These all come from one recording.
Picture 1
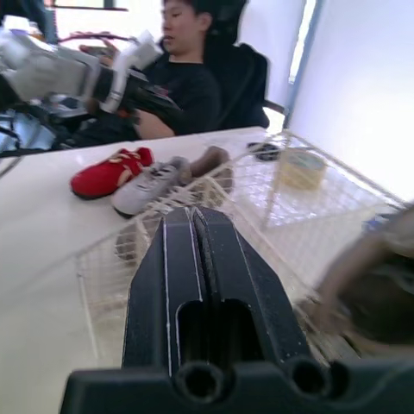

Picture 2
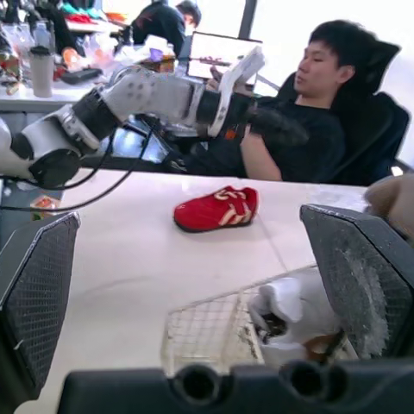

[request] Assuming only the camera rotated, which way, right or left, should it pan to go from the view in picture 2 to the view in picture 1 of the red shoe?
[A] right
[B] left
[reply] [A]
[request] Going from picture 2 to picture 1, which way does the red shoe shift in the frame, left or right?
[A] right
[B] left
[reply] [B]
